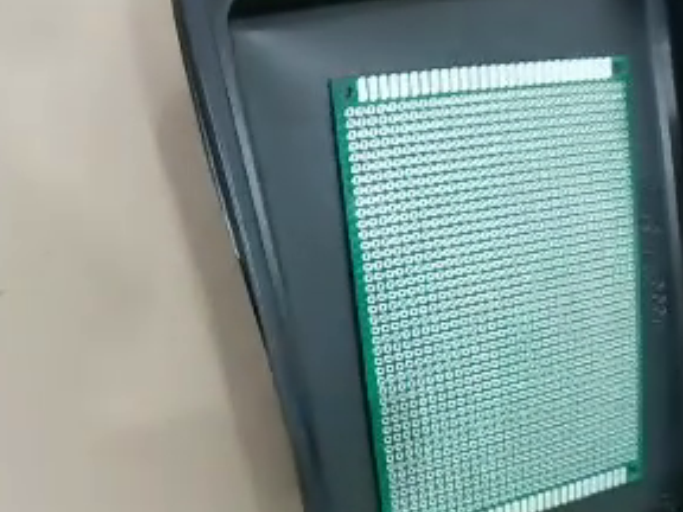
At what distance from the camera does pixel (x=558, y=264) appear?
approx. 21.1 cm
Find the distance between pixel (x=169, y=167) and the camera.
approx. 17.7 cm
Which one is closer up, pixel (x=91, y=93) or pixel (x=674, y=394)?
pixel (x=91, y=93)
